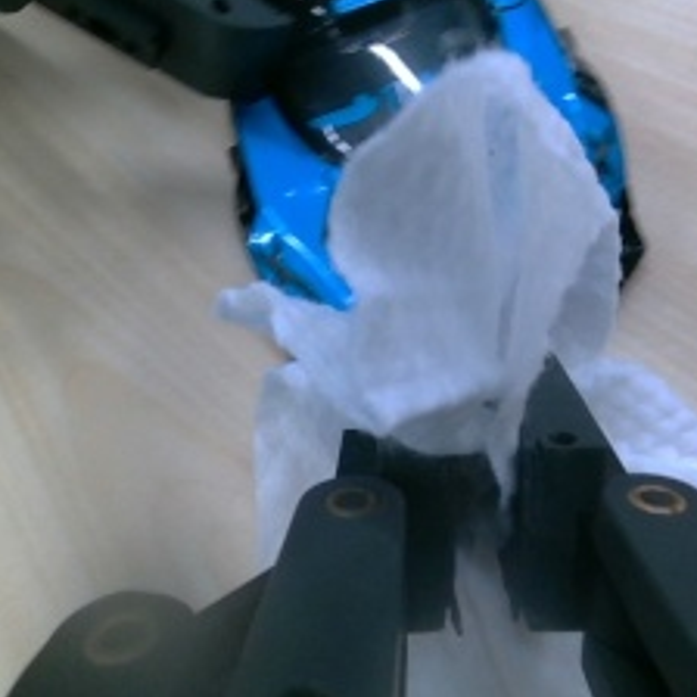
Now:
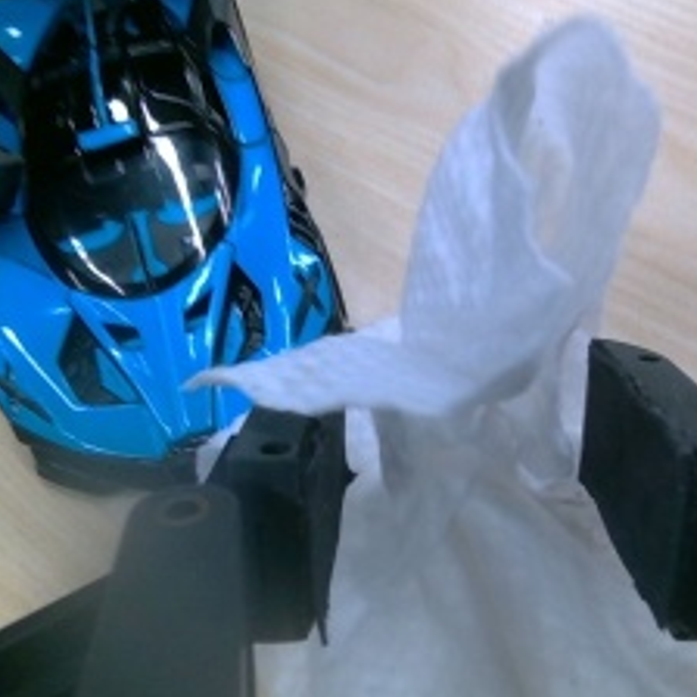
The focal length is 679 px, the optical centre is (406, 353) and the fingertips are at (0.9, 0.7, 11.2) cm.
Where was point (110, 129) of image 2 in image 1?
out of view
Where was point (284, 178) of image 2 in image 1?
[555, 40]
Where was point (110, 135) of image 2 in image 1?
out of view
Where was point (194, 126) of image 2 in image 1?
out of view
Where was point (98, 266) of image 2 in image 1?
[352, 141]
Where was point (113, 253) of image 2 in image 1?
[367, 128]
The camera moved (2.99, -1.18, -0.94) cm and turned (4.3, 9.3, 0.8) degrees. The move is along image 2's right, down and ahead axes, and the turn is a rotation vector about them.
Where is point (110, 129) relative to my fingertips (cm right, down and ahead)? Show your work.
In image 1: out of view, so can't triangulate
Depth ~ 13.7 cm
Right of the camera = (x - centre x) * depth / focal length = (110 - 406) * 13.7 / 679 = -6.0 cm
Down from the camera = (y - centre y) * depth / focal length = (129 - 353) * 13.7 / 679 = -4.5 cm
From the fingertips = (right, down, depth) - fingertips = (-6.0, -4.5, 13.7) - (0.9, 0.7, 11.2) = (-6.9, -5.2, 2.5) cm
Between the fingers? no
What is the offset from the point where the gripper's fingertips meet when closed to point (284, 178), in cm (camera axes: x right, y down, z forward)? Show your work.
In image 1: (555, 40)
Lens distortion: small
Without the rotation = (555, 40) rotated by (-4.3, -9.3, -0.8) degrees = (436, 104)
Shift in x = 436 - 284 = 152 px
Pixels from centre = 436 - 406 = 30 px
Depth = (focal length * move right - pixels from centre * move ahead) / shift = (679 * 2.99 - 30 * (-0.94)) / 152 = (2030.21 - (-28.2)) / 152 = 2058.41 / 152 = 13.5 cm
Right of the camera = (x - centre x) * depth / focal length = (284 - 406) * 13.5 / 679 = -2.4 cm
Down from the camera = (y - centre y) * depth / focal length = (178 - 353) * 13.5 / 679 = -3.5 cm
From the fingertips = (right, down, depth) - fingertips = (-2.4, -3.5, 13.5) - (0.9, 0.7, 11.2) = (-3.3, -4.2, 2.3) cm
Between the fingers? no
